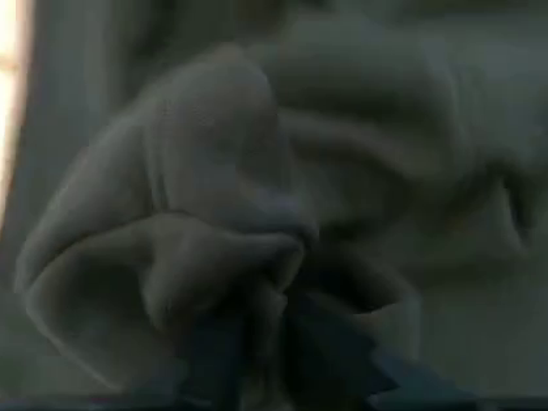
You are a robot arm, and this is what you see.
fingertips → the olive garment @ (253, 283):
2 centimetres.
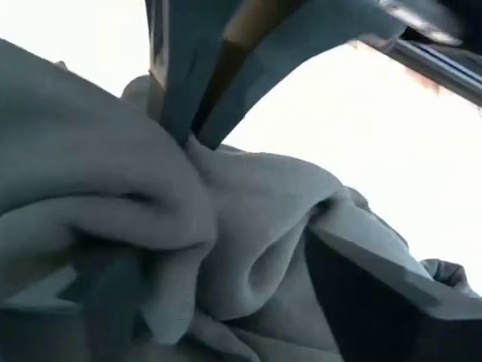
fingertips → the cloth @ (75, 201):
5 centimetres.
